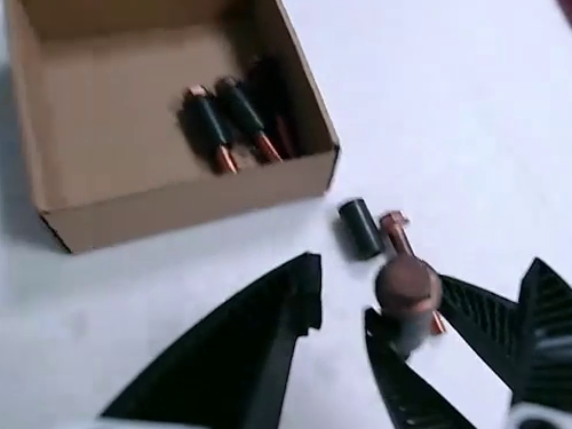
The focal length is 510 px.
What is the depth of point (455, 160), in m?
0.35
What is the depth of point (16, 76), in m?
0.26
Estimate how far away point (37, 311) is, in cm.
26.1
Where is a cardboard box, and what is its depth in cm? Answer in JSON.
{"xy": [109, 44], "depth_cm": 34.3}
